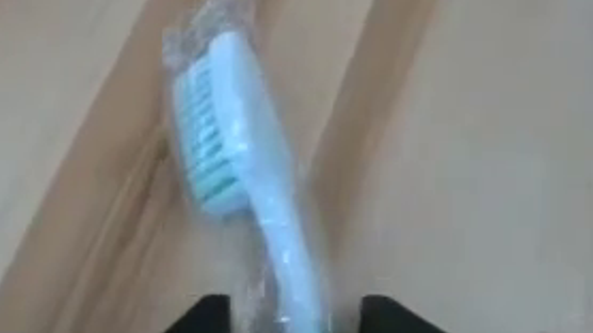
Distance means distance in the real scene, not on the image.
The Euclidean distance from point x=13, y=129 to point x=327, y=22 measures 64 mm.
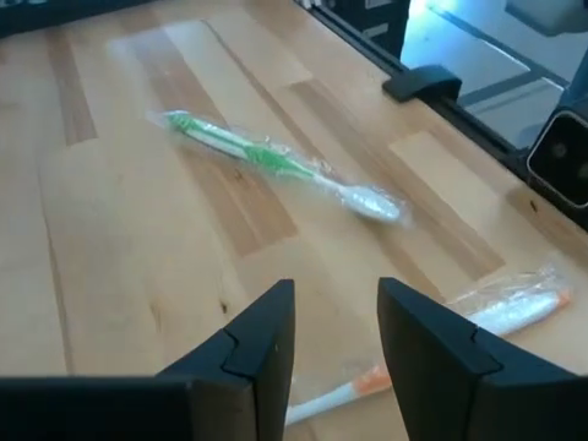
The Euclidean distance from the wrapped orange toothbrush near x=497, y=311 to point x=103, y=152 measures 269 mm.
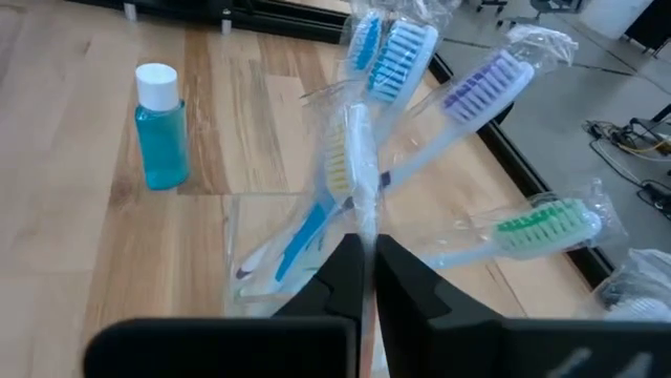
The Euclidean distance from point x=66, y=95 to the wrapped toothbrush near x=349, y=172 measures 305 mm.
